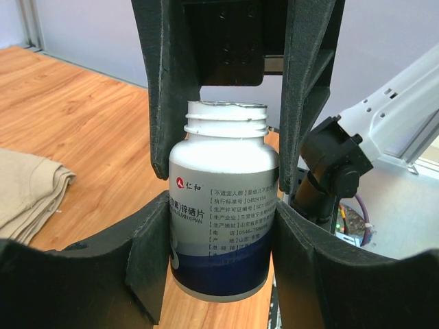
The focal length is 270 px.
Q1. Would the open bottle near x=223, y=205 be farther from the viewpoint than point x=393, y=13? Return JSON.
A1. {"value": false}

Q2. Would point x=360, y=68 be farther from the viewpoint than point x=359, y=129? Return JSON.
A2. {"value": true}

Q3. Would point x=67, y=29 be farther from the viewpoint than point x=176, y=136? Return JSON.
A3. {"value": true}

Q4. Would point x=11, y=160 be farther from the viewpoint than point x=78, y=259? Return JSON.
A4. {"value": true}

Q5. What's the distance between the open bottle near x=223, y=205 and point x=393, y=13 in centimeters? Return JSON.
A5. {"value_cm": 60.6}

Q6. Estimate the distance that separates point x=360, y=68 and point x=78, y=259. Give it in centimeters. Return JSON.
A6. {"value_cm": 66.3}

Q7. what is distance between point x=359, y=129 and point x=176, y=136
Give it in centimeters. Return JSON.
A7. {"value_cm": 27.7}

